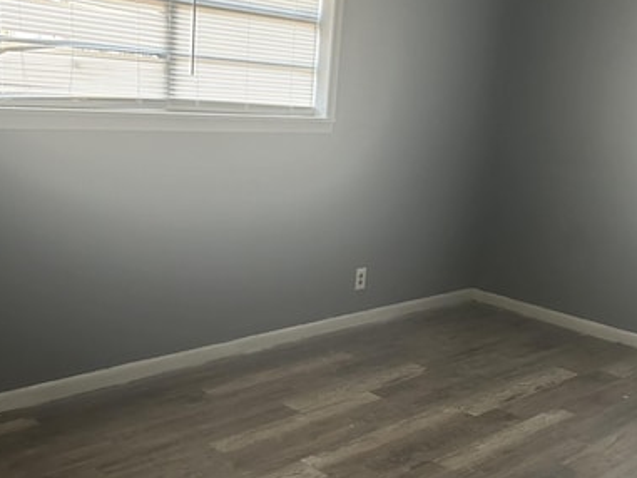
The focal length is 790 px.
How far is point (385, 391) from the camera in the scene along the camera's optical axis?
361cm

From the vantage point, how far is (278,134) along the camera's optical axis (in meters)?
3.89

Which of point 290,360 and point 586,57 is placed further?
point 586,57

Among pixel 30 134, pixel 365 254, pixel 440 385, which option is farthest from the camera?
pixel 365 254

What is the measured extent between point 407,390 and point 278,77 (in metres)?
1.62

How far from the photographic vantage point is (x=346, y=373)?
380 cm

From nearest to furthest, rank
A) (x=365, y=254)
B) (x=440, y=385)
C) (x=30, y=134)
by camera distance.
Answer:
(x=30, y=134) → (x=440, y=385) → (x=365, y=254)

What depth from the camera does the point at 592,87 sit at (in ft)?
15.3

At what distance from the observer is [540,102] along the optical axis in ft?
16.1

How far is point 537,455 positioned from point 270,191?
176 cm

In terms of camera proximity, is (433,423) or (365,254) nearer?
(433,423)

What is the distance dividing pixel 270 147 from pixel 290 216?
378 mm

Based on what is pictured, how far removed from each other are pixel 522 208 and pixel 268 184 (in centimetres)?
191

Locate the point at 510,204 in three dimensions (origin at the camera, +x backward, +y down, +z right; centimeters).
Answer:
(-510, -21, 123)

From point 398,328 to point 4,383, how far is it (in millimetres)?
2269

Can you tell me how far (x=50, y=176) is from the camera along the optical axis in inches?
122

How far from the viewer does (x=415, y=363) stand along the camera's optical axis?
4.02 meters

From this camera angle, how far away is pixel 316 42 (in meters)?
4.03

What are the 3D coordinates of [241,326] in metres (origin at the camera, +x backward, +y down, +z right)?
(-3.95, 0.44, -0.39)

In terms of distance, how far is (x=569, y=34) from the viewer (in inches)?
187

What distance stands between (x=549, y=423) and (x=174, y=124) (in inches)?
81.7

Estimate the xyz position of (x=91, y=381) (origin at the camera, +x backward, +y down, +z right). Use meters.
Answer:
(-3.37, 0.62, -0.98)

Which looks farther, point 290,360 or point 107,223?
point 290,360
